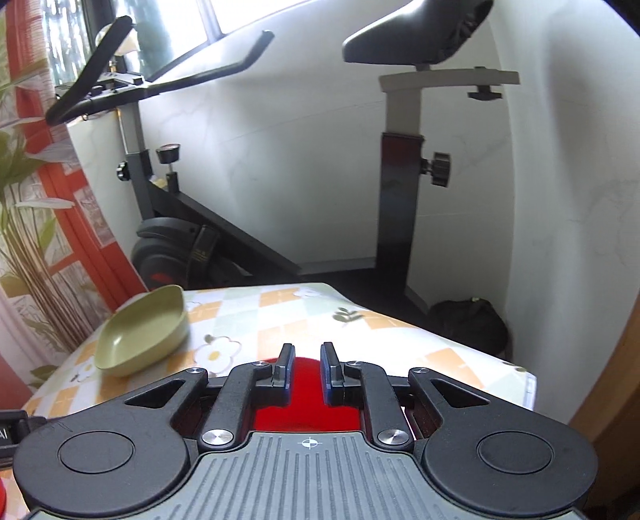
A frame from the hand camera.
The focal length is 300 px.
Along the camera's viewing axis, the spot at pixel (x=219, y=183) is 0.90 metres out.
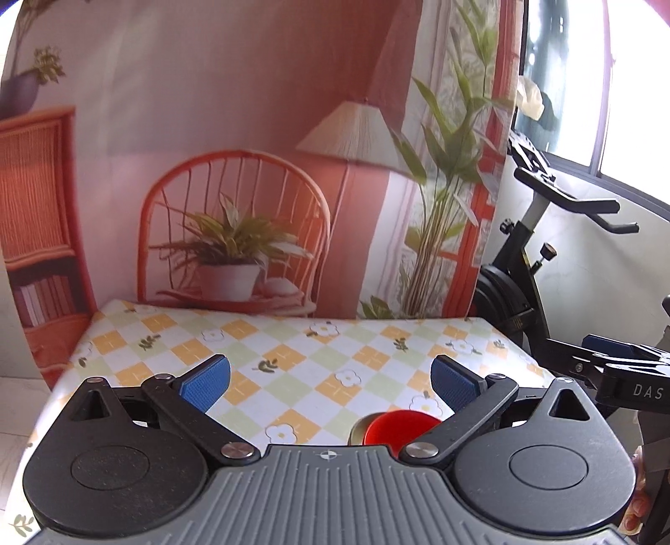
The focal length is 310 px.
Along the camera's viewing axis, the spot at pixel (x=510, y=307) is 0.90 metres out.
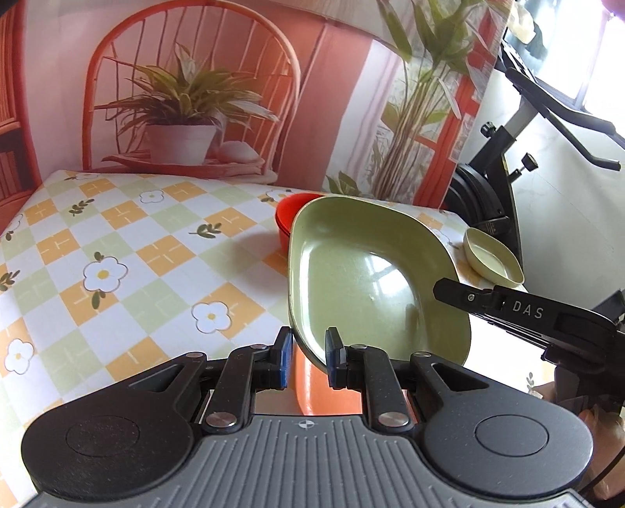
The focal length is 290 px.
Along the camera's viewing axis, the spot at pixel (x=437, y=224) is 0.59 metres out.
